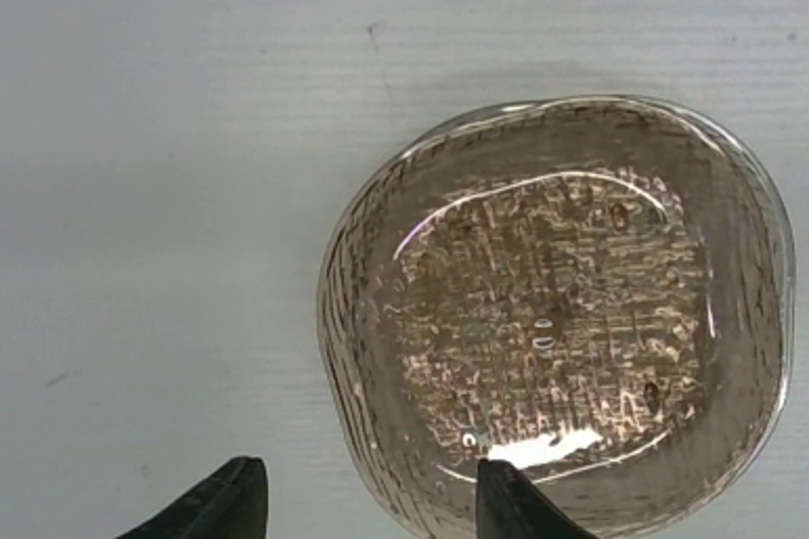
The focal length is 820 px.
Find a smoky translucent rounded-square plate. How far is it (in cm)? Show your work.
Location: (558, 282)
Edge pixels: (322, 344), (792, 302)
Apparent size = √((792 − 322)² + (344 − 302)²) = 472 px
Actual size ≈ 15.9 cm
Distance from the camera = focal length × actual size ÷ apparent size = 820 × 15.9 ÷ 472 = 27.6 cm
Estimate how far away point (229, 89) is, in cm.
27.6
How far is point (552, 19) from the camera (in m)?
0.26
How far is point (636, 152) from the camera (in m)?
0.26
